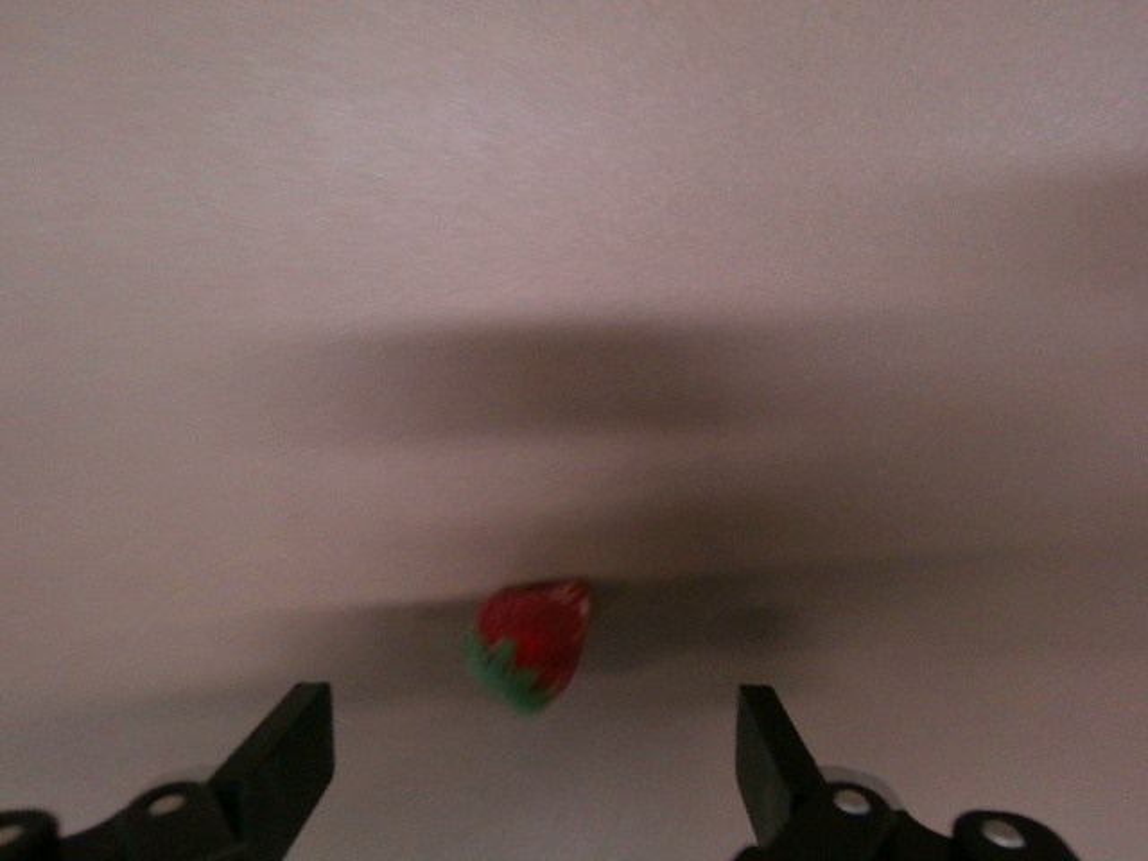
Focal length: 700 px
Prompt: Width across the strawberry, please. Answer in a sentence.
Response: The span of the strawberry from edge to edge is 0.028 metres.

